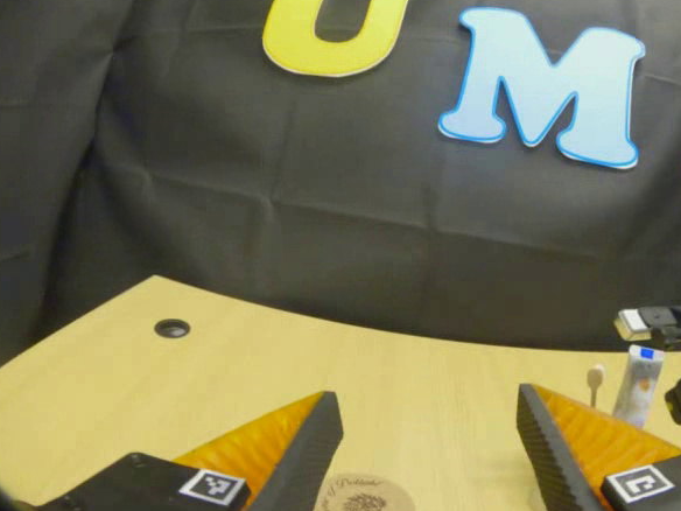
Operator: Find the depth of the coaster at x=363, y=505.
A: 18.0 centimetres
B: 30.6 centimetres
Robot: B
Operator: Which object, the spot at x=432, y=378 or the spot at x=174, y=201, has more distance to the camera?
A: the spot at x=432, y=378
B: the spot at x=174, y=201
Robot: B
Operator: For the spot at x=500, y=254 and the spot at x=144, y=400, which is farther from the camera?
A: the spot at x=500, y=254
B: the spot at x=144, y=400
Robot: A
Operator: Identify whichever of the spot at x=290, y=463 and the spot at x=654, y=40 lies farther from the camera.
A: the spot at x=654, y=40
B: the spot at x=290, y=463
Robot: A
Operator: Depth of the spot at x=261, y=468 from the viewer?
A: 5.6 centimetres
B: 15.1 centimetres
C: 9.2 centimetres
D: 24.7 centimetres
Robot: C
Operator: What is the true 3D distance from the coaster at x=363, y=505 to the spot at x=500, y=254?
A: 35.2 centimetres
B: 101.5 centimetres
C: 59.8 centimetres
Robot: C
